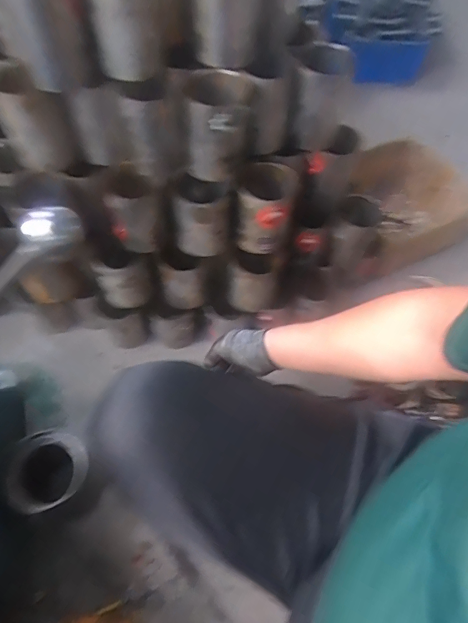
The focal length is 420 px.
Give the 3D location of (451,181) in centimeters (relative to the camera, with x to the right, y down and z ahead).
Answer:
(55.3, -33.2, 107.6)

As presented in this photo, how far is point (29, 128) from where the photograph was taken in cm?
62.0

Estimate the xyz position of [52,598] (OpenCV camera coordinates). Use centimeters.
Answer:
(-28.8, 45.7, 66.3)

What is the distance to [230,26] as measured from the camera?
22.76 inches

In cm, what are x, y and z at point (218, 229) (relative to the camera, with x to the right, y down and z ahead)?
(-2.7, -14.4, 73.5)

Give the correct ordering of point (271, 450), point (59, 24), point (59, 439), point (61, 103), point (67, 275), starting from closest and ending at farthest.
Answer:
point (271, 450)
point (59, 24)
point (61, 103)
point (59, 439)
point (67, 275)

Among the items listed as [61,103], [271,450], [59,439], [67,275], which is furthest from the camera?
[67,275]

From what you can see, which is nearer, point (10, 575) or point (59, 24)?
point (59, 24)

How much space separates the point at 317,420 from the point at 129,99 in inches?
19.53

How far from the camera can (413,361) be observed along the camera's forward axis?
473 mm

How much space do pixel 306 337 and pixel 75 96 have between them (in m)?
0.487

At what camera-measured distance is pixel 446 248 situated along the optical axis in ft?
3.488

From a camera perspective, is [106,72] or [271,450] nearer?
[271,450]

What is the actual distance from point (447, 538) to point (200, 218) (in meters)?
0.558

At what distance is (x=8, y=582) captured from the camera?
65.1 cm

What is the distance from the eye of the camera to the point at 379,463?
16.30 inches

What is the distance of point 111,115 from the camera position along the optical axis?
619 mm

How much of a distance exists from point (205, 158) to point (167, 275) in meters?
0.223

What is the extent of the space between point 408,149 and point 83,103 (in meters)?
0.787

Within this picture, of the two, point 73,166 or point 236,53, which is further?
point 73,166

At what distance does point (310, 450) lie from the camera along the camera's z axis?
41.6 cm

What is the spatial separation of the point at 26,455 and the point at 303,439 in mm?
474

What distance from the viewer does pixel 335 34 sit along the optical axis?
161.3cm
